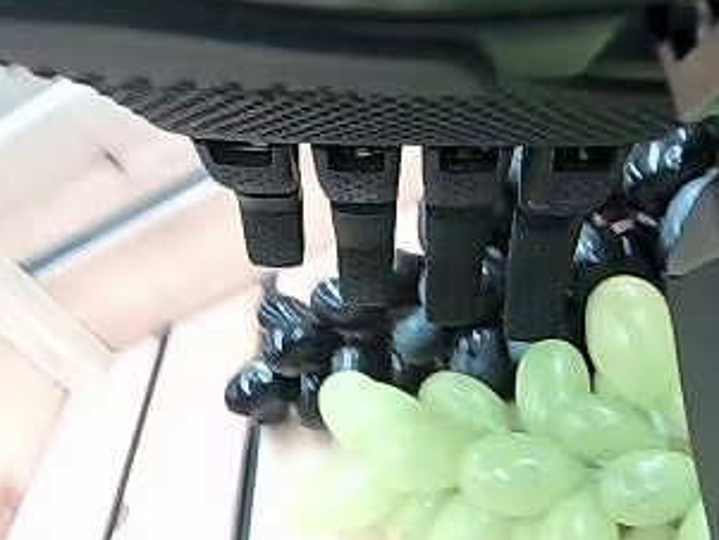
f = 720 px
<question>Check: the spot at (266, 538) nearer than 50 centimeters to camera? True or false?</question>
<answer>True.</answer>
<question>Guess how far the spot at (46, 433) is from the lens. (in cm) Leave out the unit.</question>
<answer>39.7</answer>
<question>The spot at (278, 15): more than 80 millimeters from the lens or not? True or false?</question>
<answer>False.</answer>
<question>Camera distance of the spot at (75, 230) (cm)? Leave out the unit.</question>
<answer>40.9</answer>
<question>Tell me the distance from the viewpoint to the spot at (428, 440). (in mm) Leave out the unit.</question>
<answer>199</answer>
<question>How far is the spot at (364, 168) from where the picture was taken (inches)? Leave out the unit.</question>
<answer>5.6</answer>
